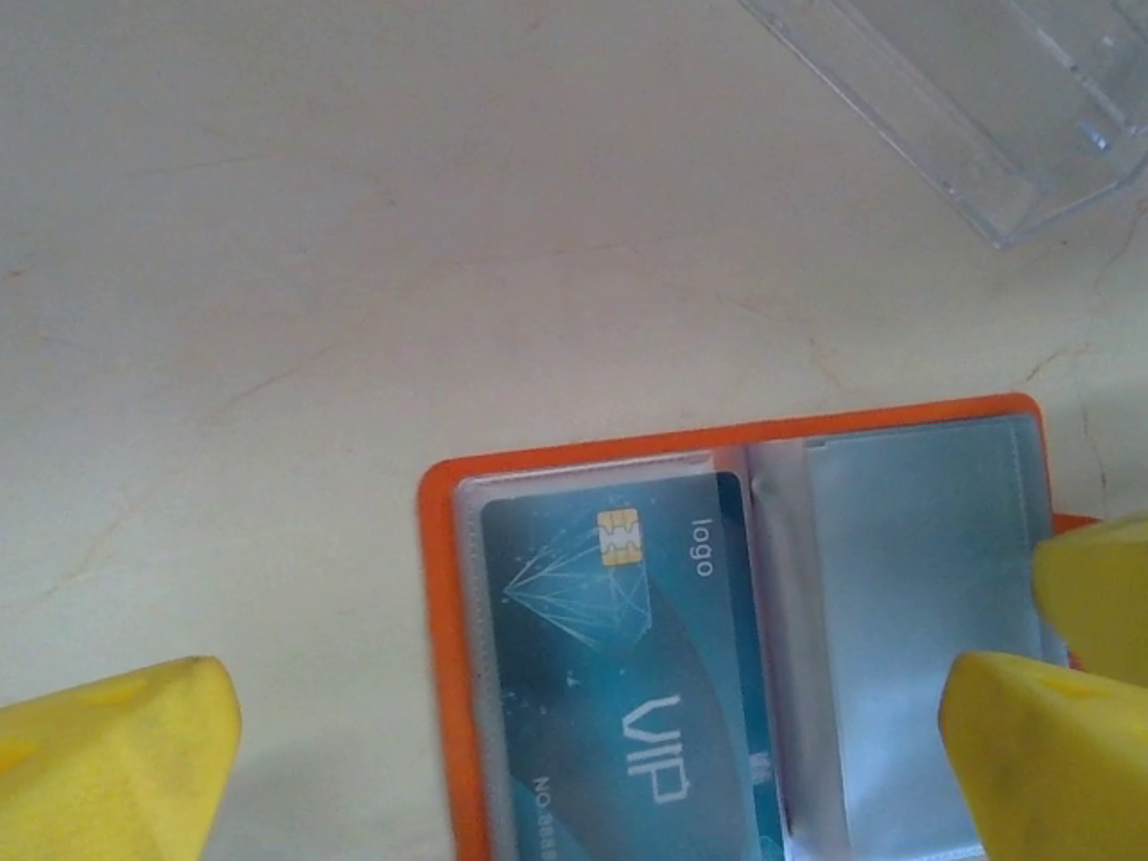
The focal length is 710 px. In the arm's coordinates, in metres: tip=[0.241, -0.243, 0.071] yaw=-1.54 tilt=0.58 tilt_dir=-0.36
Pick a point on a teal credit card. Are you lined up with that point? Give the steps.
Teal credit card: pixel (623, 619)
Going straight down, the gripper lands at: (527, 624)
Error right in the picture ≈ 0.020 m
Error up in the picture ≈ 0.000 m
Picture right, in the arm's axes = (cos(yaw), sin(yaw)) = (cos(-1.54), sin(-1.54)) = (0.031, -1.000)
Picture up, in the arm's axes = (-sin(yaw), cos(yaw)) = (1.000, 0.031)
Move = error right * picture right + error up * picture up = 0.020 * (0.031, -1.000) + 0.000 * (1.000, 0.031) = (0.001, -0.020) m
Goal = tip + move = (0.241, -0.243) + (0.001, -0.020) = (0.242, -0.263) m
Distance to move = sqrt(0.001^2 + (-0.020)^2) = 0.02002 m
Lined up (within 0.02 m)? 0.02002 >= 0.02, so no
